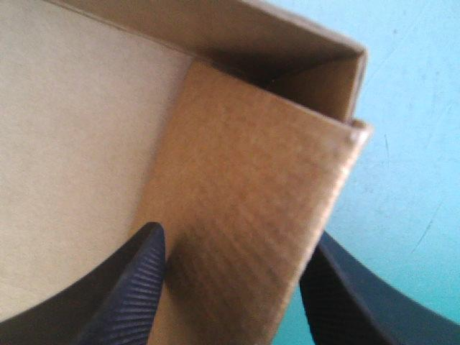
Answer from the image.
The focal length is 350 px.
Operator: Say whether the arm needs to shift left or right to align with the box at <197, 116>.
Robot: Left
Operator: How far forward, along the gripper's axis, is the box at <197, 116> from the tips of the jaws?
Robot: 4.2cm
